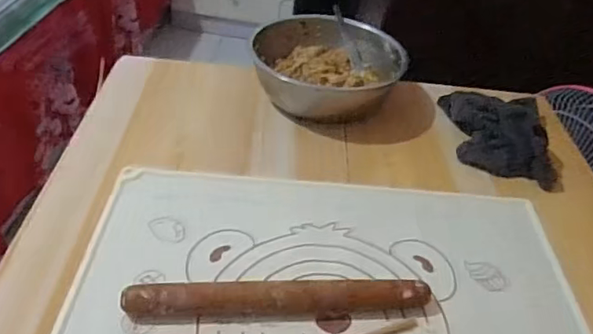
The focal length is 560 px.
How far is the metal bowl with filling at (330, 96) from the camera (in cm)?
85.2
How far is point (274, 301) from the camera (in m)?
0.51
